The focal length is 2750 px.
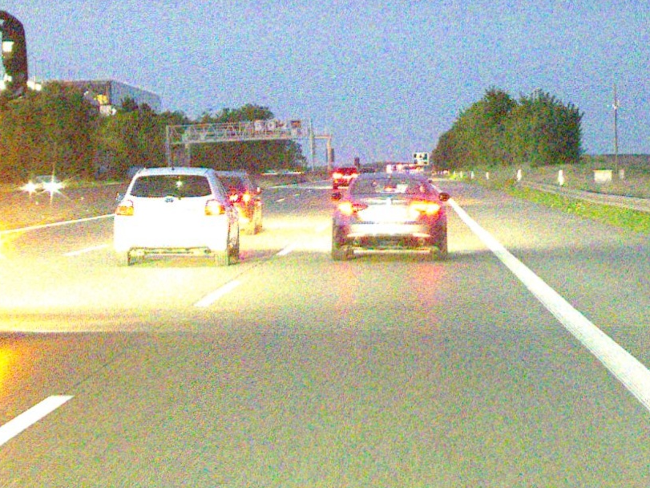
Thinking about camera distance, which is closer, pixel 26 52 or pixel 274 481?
pixel 274 481

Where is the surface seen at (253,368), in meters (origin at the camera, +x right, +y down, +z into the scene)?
(-0.52, 0.90, 20.28)

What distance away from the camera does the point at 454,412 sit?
55.7 ft

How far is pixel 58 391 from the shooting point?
1841 centimetres

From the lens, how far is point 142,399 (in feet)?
57.8

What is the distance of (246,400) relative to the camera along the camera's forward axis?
17690mm

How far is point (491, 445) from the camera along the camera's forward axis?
14.9 meters

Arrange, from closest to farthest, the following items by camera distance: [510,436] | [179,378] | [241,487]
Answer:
[241,487] → [510,436] → [179,378]

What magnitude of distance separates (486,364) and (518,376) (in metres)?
1.39

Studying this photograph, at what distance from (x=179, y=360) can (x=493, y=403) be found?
13.4 feet

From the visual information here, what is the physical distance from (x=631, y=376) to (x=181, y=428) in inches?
189

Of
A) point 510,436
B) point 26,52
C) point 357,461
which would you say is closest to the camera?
point 357,461

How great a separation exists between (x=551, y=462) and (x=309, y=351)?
8.41 metres

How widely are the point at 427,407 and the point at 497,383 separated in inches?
78.3

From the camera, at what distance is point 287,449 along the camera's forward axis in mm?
14679

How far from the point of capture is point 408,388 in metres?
18.7

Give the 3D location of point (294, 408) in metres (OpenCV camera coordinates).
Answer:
(-0.19, 1.02, 17.20)

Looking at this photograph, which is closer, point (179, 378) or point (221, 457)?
point (221, 457)

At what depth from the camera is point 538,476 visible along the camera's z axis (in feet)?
44.2

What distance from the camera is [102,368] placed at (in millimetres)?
20020

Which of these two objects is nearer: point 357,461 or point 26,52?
point 357,461

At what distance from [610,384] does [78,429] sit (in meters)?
4.71

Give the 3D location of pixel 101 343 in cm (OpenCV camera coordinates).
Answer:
(-188, 83, 2316)
